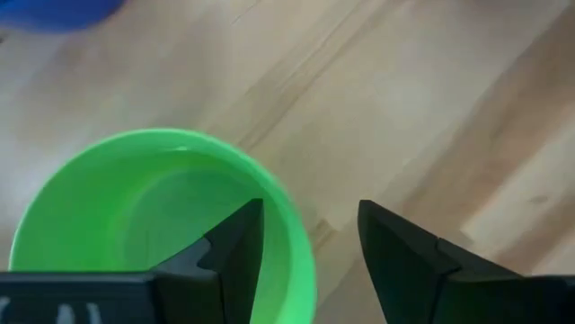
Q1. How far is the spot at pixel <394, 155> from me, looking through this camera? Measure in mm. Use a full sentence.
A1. The spot at pixel <394, 155> has a depth from the camera of 151 mm.

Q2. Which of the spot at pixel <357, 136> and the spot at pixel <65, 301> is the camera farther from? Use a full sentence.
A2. Checking the spot at pixel <357, 136> against the spot at pixel <65, 301>, the farther from the camera turns out to be the spot at pixel <357, 136>.

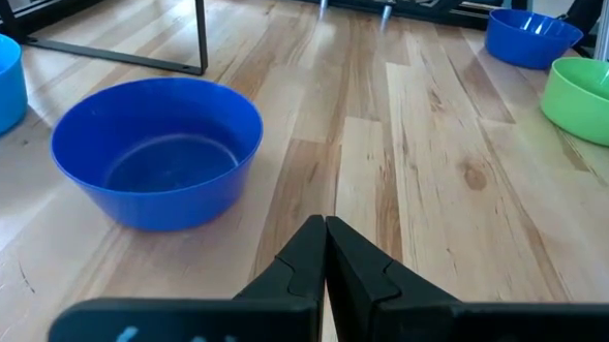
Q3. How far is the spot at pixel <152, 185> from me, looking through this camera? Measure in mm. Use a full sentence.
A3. The spot at pixel <152, 185> has a depth from the camera of 220 mm.

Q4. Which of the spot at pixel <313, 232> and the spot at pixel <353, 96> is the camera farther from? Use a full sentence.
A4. Checking the spot at pixel <313, 232> against the spot at pixel <353, 96>, the farther from the camera turns out to be the spot at pixel <353, 96>.

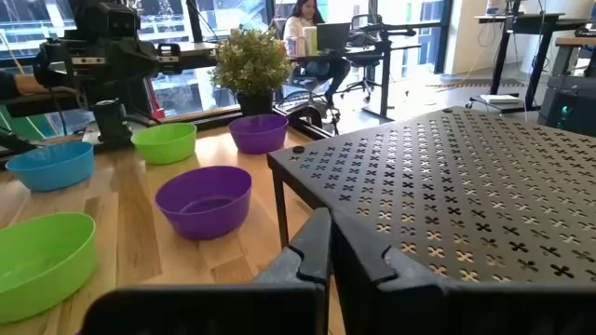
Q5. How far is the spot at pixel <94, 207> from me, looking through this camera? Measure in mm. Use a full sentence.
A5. The spot at pixel <94, 207> has a depth from the camera of 429 mm.

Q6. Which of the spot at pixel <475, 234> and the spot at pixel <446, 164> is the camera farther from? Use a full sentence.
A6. Checking the spot at pixel <475, 234> against the spot at pixel <446, 164>, the farther from the camera turns out to be the spot at pixel <446, 164>.

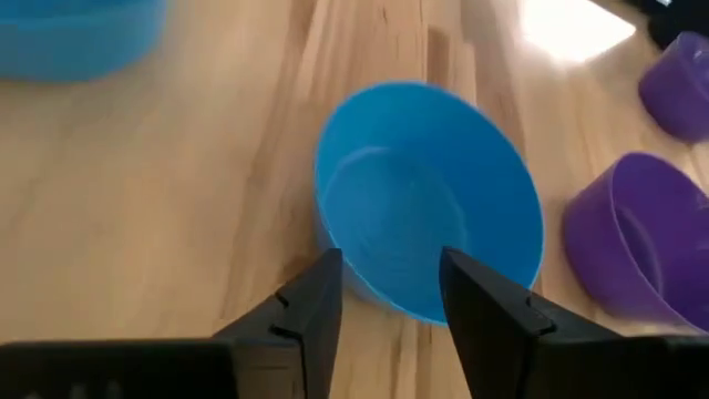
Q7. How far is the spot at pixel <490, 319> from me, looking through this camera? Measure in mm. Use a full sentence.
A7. The spot at pixel <490, 319> has a depth from the camera of 74 mm.

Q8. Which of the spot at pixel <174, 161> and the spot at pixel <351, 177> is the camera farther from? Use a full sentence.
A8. Checking the spot at pixel <174, 161> against the spot at pixel <351, 177>, the farther from the camera turns out to be the spot at pixel <351, 177>.

